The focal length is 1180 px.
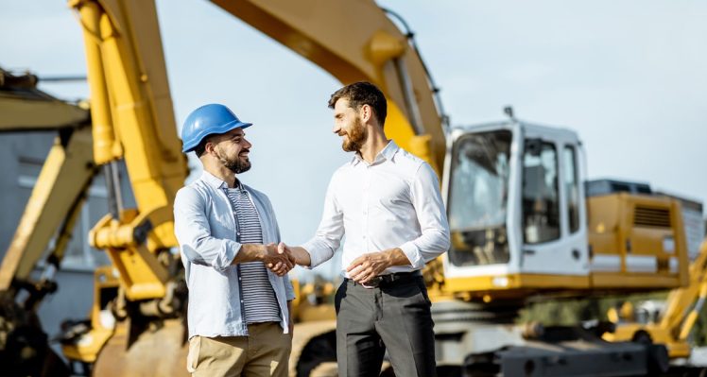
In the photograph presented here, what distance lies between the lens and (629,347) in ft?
40.1

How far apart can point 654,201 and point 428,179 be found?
9488mm

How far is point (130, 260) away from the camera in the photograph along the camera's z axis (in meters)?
9.88

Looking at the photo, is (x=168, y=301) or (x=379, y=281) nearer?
(x=379, y=281)

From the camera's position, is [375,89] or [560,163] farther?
[560,163]

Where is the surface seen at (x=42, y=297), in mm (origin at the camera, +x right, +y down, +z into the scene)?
(-3349, 1169, 12671)

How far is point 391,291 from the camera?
451 cm

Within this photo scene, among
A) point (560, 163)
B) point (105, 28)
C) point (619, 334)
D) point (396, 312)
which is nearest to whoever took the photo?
point (396, 312)

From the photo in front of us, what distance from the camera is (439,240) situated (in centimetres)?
448

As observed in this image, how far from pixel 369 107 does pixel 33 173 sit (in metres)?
17.0

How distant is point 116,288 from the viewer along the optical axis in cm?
1228

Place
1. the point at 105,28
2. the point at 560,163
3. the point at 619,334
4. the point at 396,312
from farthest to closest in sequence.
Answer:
the point at 619,334, the point at 560,163, the point at 105,28, the point at 396,312

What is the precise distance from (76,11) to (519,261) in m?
4.43

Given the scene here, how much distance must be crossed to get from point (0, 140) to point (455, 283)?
11253mm

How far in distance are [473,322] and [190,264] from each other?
23.5ft

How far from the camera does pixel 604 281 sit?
12.0 meters

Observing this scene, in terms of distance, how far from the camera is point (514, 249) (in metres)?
10.6

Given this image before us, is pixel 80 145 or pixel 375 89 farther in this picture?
pixel 80 145

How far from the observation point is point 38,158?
67.2 feet

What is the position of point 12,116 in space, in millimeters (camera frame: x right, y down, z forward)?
(-3689, -778, 12758)

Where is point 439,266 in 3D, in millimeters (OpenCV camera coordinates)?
(789, 724, 10875)

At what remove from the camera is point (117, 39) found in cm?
948

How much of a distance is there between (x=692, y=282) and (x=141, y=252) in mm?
9217
